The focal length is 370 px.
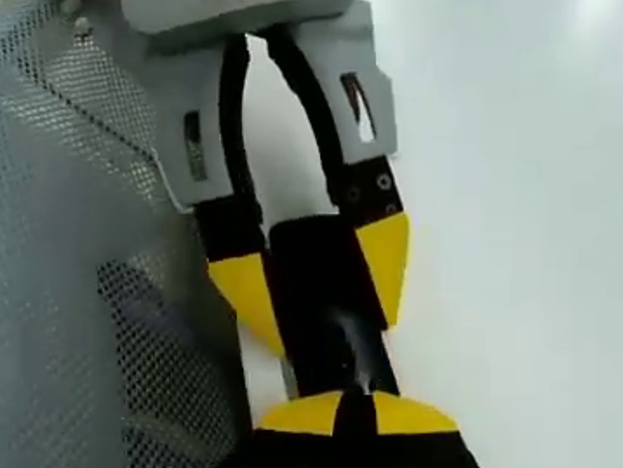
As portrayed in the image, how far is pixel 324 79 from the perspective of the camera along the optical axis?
12.4cm

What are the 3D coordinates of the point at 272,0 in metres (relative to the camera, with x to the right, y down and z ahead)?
(-0.014, -0.071, 0.095)

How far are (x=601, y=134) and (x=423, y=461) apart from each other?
0.26m

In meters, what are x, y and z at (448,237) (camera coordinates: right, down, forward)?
(0.068, 0.002, 0.174)

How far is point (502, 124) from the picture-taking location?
0.702 ft

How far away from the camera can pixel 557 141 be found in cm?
20.1

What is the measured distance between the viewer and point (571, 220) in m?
0.17

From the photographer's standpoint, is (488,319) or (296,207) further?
(296,207)

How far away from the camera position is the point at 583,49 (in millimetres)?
268

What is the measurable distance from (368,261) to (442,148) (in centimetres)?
10.4

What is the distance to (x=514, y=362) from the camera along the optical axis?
13.6 cm

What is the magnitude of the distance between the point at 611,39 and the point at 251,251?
47.4 centimetres

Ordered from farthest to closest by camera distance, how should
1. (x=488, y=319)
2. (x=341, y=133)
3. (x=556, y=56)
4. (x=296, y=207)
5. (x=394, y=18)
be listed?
(x=394, y=18), (x=556, y=56), (x=296, y=207), (x=488, y=319), (x=341, y=133)

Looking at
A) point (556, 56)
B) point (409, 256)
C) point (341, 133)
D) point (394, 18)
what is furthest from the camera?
point (394, 18)

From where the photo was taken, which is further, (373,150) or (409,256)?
(409,256)

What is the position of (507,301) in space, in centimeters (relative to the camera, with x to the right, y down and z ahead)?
(9.0, 3.3, 15.1)

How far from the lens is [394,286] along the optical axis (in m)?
0.15

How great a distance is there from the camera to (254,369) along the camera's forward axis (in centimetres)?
15.0

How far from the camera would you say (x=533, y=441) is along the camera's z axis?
0.379 feet

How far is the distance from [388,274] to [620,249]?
141mm

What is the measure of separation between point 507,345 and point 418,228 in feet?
0.24

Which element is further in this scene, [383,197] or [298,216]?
[298,216]

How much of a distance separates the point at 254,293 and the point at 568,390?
0.473 feet
